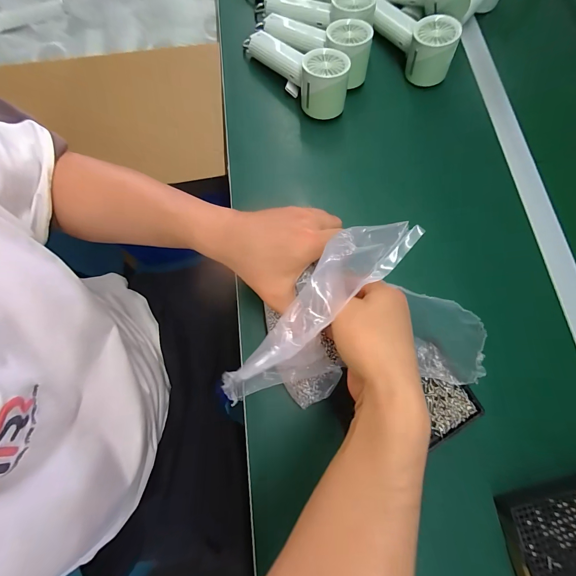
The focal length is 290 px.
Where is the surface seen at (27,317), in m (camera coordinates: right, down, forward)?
(-0.203, 0.022, 0.242)

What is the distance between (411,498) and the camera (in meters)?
0.172

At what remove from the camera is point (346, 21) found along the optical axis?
382 millimetres

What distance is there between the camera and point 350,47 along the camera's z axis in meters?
0.362

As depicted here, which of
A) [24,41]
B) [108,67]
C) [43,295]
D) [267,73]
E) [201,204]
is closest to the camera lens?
[43,295]

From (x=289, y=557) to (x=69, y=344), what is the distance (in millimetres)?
242

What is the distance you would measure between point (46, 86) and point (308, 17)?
0.441 m

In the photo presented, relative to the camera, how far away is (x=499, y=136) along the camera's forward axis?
48.0 centimetres

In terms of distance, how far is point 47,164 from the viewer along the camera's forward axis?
0.993 ft

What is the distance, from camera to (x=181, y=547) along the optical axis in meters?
0.413

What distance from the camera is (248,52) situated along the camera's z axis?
1.418ft

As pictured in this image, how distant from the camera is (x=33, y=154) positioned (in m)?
0.298

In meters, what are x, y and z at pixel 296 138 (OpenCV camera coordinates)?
(0.015, -0.219, 0.410)

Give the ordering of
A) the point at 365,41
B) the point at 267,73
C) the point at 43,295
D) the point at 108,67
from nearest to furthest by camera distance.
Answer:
the point at 43,295 < the point at 365,41 < the point at 267,73 < the point at 108,67

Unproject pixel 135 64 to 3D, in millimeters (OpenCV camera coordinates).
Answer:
(-251, -372, 475)

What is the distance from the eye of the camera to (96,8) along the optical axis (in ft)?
1.953

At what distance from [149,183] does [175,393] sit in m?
0.317

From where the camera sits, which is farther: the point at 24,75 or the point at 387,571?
the point at 24,75

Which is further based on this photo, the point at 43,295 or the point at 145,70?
the point at 145,70

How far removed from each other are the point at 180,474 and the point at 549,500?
44.1cm

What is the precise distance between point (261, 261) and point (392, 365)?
0.149m

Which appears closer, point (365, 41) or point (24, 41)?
point (365, 41)

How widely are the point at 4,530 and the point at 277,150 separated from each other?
1.450 ft
